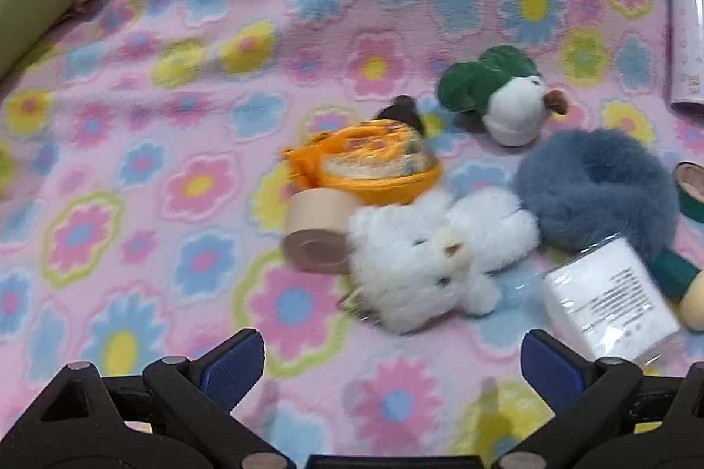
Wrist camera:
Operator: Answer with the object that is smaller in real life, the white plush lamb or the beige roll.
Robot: beige roll
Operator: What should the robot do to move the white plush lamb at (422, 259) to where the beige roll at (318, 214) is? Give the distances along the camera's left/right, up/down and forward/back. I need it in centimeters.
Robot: left: 5.0 / up: 2.1 / forward: 1.9
